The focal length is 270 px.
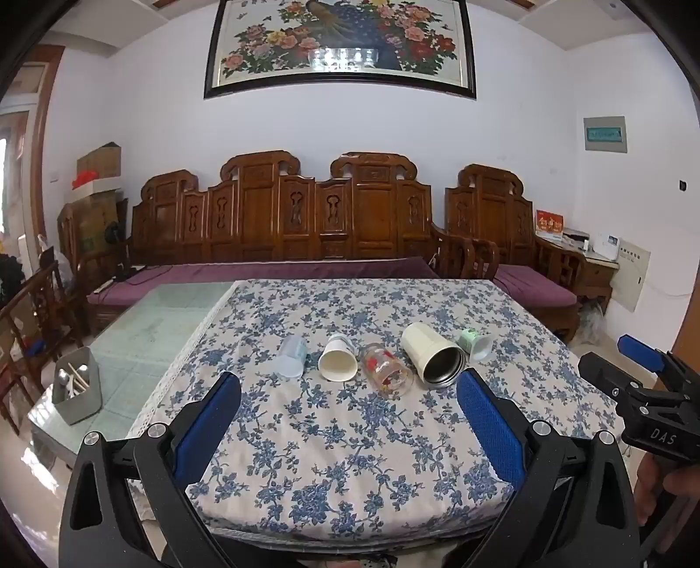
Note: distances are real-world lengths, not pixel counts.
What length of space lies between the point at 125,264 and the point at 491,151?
8.714ft

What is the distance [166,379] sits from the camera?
0.443 meters

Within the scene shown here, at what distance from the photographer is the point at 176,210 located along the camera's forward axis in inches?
58.15

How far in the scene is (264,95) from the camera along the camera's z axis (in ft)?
4.191

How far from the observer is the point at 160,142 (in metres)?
1.328

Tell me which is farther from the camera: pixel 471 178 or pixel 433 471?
pixel 471 178

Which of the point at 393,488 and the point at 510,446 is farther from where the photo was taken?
the point at 393,488

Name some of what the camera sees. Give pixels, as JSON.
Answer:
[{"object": "glass tabletop", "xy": [145, 341]}, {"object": "grey utensil holder", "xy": [78, 385]}]

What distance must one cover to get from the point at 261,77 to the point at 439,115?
1.164 meters

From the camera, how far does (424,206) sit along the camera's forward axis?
1.529 meters

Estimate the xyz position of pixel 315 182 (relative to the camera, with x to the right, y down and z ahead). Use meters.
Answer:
(-0.203, -0.683, 1.491)

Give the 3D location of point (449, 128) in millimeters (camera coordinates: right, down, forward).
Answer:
(639, -1079, 1391)

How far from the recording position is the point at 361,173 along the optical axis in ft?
4.868

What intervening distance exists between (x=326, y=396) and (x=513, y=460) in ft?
1.368

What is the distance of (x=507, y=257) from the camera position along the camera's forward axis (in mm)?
1568

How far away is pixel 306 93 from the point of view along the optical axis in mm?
1294

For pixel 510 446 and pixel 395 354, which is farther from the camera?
pixel 395 354

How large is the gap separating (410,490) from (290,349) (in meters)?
0.322
